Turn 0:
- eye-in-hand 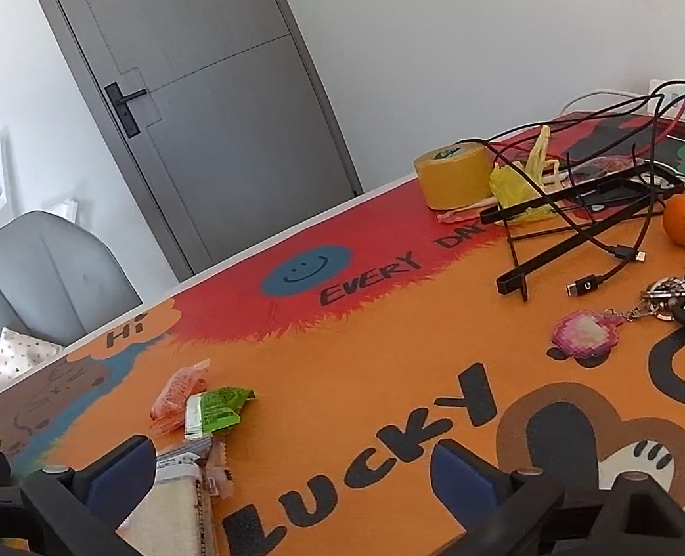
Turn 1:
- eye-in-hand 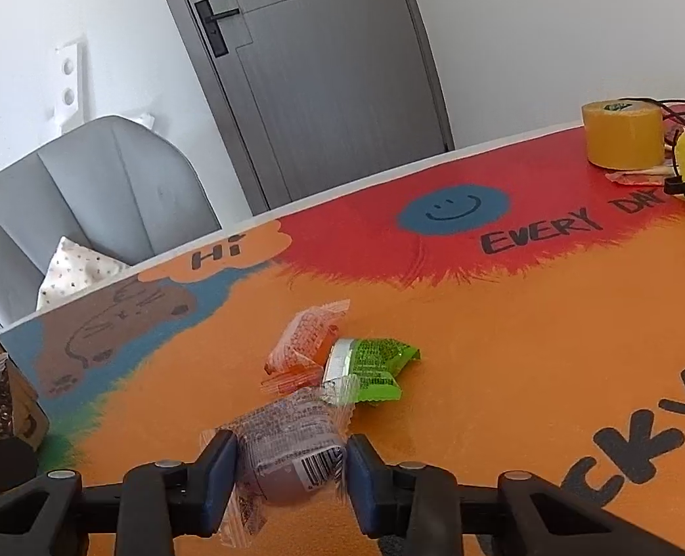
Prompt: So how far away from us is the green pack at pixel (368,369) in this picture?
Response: 0.218 meters

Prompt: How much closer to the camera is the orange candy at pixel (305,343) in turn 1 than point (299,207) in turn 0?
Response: 1.823 meters

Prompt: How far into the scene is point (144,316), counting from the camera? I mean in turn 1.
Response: 0.388 meters

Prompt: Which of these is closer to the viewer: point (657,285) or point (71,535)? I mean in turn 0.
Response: point (71,535)

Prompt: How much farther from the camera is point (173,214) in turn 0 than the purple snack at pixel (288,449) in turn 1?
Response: 1.773 meters

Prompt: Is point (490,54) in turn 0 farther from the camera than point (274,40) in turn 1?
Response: no

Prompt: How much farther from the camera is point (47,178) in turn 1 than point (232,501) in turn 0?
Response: 0.569 meters

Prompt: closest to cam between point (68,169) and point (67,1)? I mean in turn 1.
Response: point (68,169)

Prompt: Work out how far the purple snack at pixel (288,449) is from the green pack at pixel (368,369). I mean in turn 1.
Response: 0.101 meters

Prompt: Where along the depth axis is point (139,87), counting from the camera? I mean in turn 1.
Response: 1.639 meters

